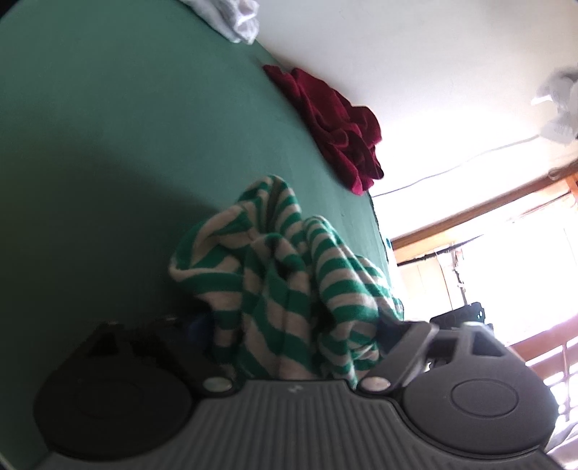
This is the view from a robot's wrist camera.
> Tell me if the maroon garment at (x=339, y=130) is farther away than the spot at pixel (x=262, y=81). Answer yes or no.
Yes.
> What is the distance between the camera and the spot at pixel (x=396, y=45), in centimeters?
About 48.4 cm.
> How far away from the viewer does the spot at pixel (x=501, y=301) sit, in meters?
About 1.879 m.
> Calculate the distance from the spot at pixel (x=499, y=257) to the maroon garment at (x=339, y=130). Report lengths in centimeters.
About 221.1 cm.
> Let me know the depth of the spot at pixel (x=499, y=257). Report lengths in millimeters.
About 1866 mm.
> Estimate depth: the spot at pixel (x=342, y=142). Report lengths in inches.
About 19.2 in.
